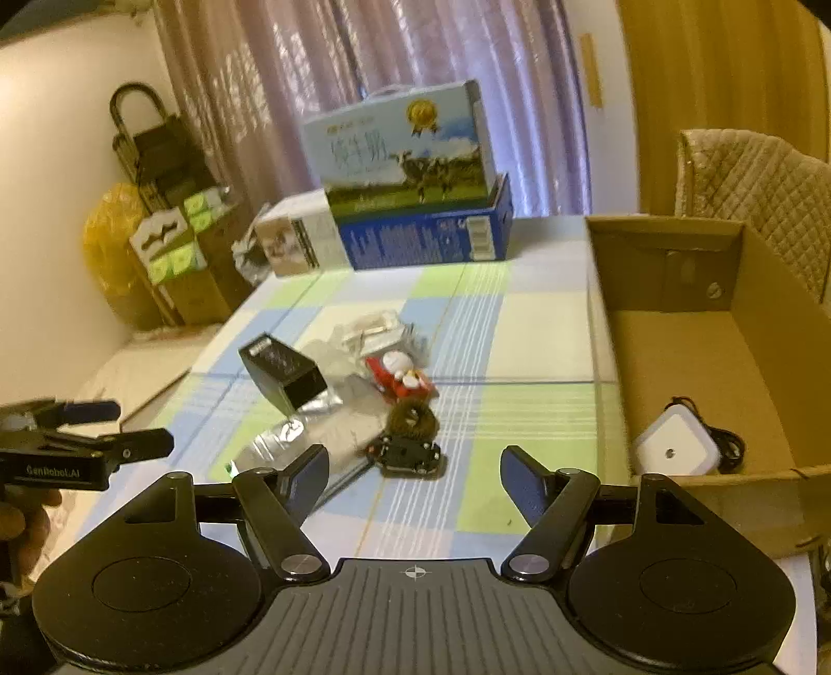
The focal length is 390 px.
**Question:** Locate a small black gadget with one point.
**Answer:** (410, 454)

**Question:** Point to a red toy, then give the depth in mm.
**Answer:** (399, 376), 405 millimetres

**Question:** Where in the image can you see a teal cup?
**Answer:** The camera can't see the teal cup from here.

